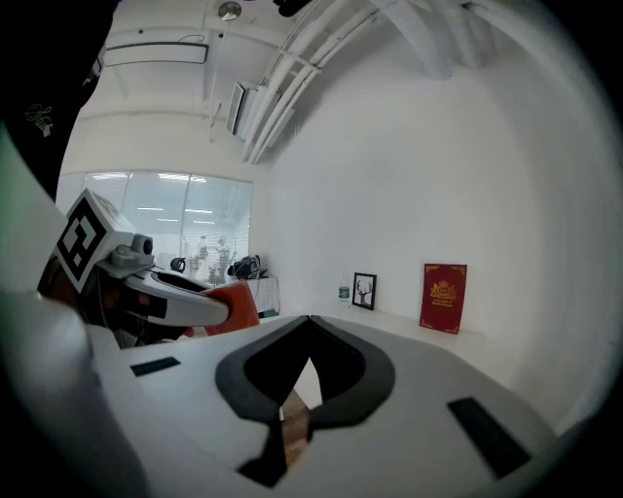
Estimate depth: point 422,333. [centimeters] 45 cm or so.
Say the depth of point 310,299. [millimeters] Point 310,299 sits about 1283 mm away.
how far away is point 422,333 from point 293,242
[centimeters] About 136 cm apart.
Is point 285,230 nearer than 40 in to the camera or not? no
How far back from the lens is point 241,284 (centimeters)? Roughly 15 cm.
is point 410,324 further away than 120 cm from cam no
